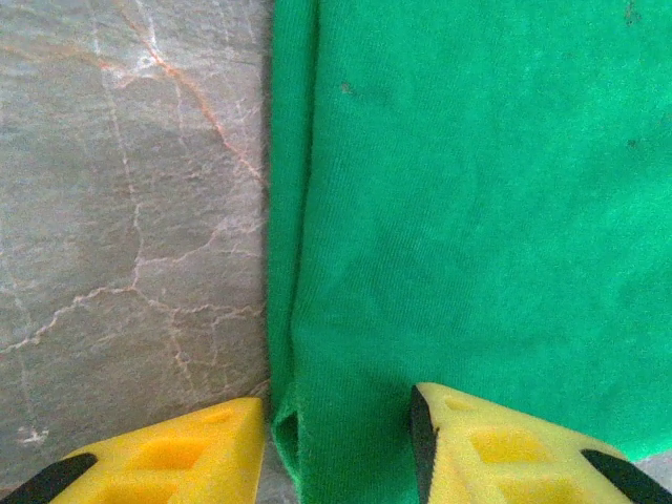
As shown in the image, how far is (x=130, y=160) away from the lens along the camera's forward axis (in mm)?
77

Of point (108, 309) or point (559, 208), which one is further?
point (559, 208)

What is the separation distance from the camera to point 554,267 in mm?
111

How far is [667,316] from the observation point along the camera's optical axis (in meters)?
0.125

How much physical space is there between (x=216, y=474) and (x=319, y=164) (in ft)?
0.195

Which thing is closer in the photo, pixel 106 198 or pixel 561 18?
pixel 106 198

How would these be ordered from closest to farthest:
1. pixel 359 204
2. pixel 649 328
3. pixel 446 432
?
1. pixel 446 432
2. pixel 359 204
3. pixel 649 328

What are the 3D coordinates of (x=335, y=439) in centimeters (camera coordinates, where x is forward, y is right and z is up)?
(9.2, 0.1, -4.2)

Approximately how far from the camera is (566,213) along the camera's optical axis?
0.110m

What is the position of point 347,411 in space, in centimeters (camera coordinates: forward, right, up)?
(9.3, 0.4, -3.6)

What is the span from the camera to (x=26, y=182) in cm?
7.1

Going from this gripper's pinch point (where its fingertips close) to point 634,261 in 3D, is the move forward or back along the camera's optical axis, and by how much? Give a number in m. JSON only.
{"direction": "forward", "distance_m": 0.026}

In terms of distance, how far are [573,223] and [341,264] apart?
0.221 feet

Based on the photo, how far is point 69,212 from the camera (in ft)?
0.244

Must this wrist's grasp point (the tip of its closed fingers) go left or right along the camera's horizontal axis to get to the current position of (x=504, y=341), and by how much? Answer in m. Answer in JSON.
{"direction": "right", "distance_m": 0.044}

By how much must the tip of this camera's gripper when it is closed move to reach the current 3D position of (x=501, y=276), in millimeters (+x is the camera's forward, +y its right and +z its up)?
(12, 43, 29)

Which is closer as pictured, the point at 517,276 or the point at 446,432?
the point at 446,432

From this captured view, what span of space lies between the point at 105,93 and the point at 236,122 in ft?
0.077

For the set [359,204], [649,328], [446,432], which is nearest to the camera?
[446,432]

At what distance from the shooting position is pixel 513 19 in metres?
0.097

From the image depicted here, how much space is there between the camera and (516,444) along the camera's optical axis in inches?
2.78

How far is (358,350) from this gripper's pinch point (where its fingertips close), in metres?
0.014

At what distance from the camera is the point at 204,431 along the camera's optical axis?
73 millimetres

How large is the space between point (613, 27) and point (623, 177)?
3.9 centimetres

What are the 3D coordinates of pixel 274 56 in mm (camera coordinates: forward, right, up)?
(81, -11, 39)

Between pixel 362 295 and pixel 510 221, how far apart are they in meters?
0.044

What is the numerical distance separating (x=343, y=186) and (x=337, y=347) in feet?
0.116
